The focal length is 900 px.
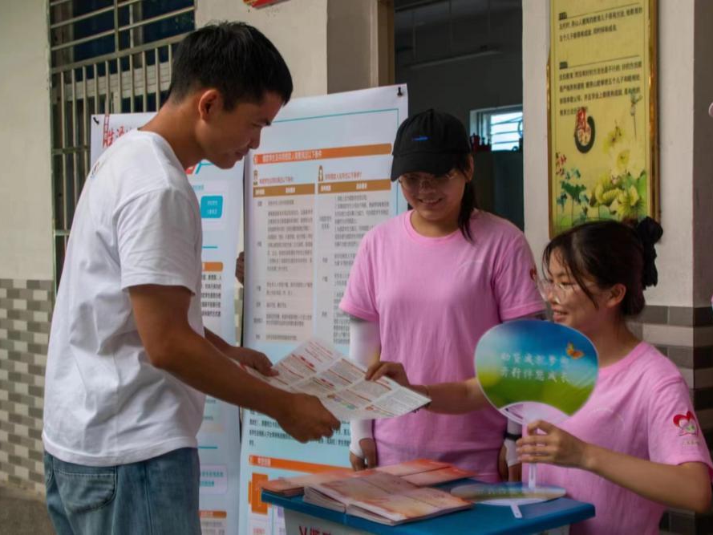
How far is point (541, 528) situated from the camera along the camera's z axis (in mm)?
1441

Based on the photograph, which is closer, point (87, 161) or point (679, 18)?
point (679, 18)

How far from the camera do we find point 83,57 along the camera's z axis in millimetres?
4519

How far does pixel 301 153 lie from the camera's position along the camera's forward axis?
2.81 metres

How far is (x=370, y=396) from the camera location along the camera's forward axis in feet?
5.60

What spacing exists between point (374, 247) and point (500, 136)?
5.78m

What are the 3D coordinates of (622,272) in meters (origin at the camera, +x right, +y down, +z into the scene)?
(0.49, 0.01, 1.67)

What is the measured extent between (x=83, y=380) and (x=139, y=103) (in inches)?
114

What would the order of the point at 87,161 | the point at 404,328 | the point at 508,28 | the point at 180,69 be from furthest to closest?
the point at 508,28 > the point at 87,161 > the point at 404,328 > the point at 180,69

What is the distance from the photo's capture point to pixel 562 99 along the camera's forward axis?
257 cm

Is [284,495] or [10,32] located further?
[10,32]

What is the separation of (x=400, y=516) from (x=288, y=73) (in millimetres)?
850

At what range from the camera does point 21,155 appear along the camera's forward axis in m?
4.80

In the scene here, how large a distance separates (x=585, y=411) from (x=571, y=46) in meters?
1.27

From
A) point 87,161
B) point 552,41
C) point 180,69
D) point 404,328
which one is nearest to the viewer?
point 180,69

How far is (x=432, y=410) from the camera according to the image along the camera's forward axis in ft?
6.41

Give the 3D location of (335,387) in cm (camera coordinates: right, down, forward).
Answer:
(-4, 23, 172)

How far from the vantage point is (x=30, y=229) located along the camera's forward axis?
4758 millimetres

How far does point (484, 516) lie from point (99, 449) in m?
0.65

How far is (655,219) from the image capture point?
7.74 feet

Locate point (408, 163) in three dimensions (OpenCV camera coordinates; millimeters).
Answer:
(119, -238, 2066)

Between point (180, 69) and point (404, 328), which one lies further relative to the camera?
point (404, 328)

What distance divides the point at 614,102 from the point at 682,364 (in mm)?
718
